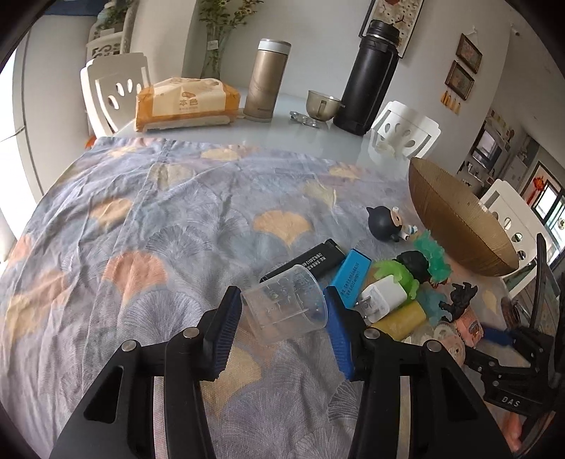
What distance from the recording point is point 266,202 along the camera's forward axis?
0.747ft

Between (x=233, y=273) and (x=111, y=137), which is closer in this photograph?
(x=233, y=273)

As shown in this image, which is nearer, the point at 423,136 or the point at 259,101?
the point at 259,101

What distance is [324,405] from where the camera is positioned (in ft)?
0.341

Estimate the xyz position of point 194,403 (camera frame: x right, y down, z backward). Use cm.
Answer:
(-2.3, 4.4, -4.2)

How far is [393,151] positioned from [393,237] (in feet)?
1.604

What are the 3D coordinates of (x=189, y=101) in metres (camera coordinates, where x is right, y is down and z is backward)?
(-0.158, -0.234, -0.302)

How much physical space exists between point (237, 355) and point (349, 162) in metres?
0.369

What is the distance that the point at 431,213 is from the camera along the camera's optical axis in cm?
22.8

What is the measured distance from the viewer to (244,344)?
123 mm

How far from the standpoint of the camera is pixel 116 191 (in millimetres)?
181

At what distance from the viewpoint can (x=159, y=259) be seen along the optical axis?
0.147 meters

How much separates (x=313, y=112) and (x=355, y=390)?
0.647m

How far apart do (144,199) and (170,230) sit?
5.5cm

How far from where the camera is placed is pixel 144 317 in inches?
4.47

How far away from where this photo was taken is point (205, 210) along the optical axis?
19.6 cm

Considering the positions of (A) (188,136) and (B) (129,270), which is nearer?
(B) (129,270)

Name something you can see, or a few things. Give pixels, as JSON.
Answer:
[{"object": "clear cup", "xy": [284, 305]}]
